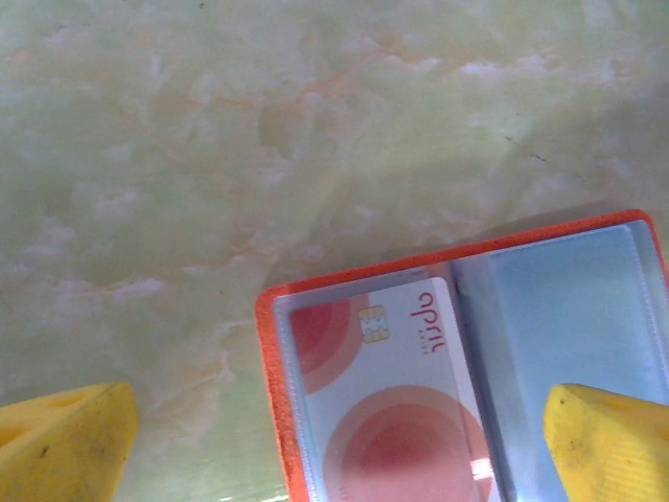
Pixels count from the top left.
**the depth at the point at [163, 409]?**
~0.137m.

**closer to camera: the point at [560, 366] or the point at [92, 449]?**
The point at [92, 449].

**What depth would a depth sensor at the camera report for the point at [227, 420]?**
~0.139m.

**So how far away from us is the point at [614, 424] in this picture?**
~0.072m.

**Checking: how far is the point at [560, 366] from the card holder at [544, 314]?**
~0.018m.

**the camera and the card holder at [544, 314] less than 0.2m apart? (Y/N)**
Y.

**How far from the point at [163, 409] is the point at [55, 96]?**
~0.117m.

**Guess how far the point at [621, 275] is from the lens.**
~0.146m.

